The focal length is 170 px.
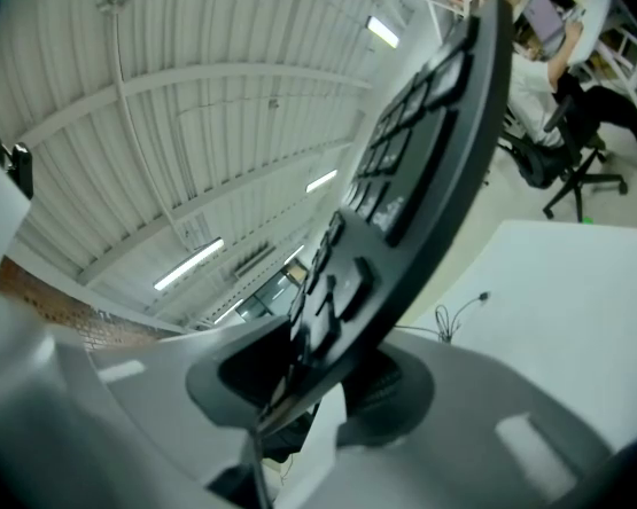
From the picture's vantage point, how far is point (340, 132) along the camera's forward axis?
348.3 cm

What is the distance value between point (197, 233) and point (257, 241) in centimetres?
161.8

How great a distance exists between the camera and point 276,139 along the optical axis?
2233mm

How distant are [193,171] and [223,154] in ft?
1.40

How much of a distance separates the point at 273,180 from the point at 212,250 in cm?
168.3

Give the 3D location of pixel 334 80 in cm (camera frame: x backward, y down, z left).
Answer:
(-180.8, -252.3, -26.3)

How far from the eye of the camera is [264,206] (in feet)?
11.24

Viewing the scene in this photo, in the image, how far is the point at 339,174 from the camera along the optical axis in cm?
470.1

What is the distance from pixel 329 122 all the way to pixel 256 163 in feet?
6.03

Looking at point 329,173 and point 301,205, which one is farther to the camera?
point 301,205

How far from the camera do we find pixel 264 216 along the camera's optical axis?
145.45 inches

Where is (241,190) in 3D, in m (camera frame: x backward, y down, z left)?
(-2.218, -0.894, 1.094)

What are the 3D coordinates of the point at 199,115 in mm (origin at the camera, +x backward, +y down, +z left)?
(-1143, -1325, 1157)

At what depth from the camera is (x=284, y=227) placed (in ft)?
15.91

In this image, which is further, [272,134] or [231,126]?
[272,134]

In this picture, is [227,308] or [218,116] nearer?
[218,116]

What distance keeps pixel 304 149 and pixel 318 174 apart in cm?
131.2

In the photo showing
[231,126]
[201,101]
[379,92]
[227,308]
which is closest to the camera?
[201,101]

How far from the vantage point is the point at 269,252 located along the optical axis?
4.61 meters

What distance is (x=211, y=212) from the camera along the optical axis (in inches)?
91.40

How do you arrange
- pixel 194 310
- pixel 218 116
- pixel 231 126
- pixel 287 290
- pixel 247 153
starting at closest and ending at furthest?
pixel 218 116 < pixel 231 126 < pixel 247 153 < pixel 194 310 < pixel 287 290

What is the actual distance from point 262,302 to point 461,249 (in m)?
5.09

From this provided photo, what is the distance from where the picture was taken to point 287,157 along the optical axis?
277.8cm
